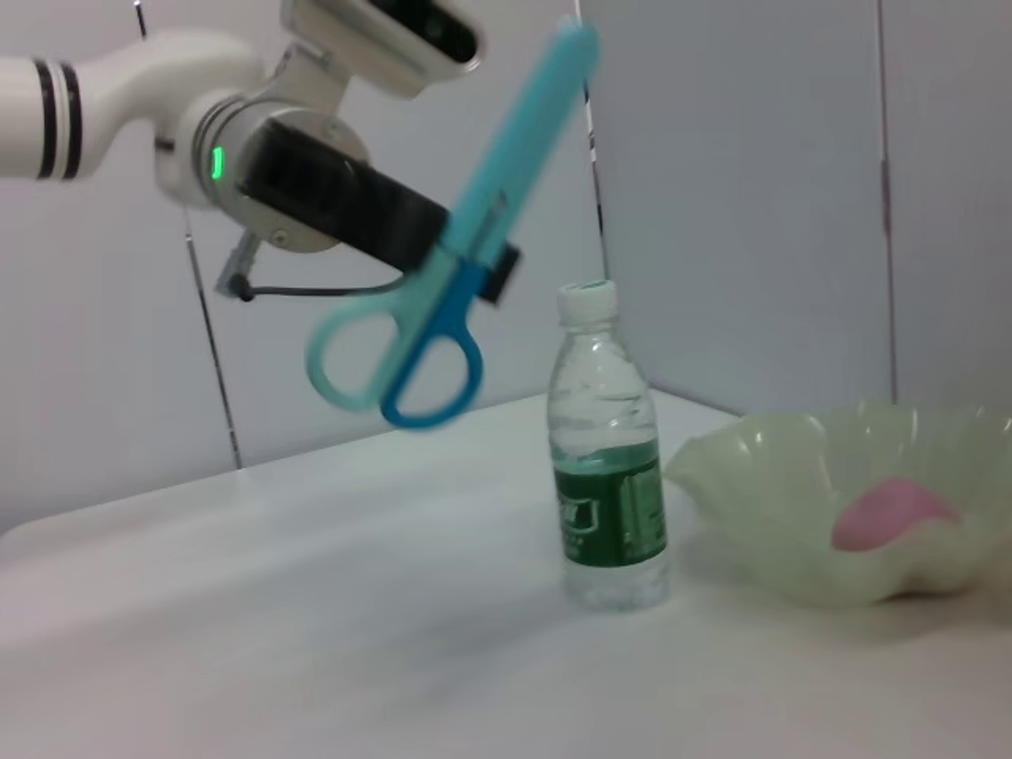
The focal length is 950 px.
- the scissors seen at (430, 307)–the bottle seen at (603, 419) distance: 0.15 metres
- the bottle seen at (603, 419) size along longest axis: 0.18 metres
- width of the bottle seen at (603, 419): 0.06 metres
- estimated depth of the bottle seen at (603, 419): 0.50 metres
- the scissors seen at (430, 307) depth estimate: 0.39 metres
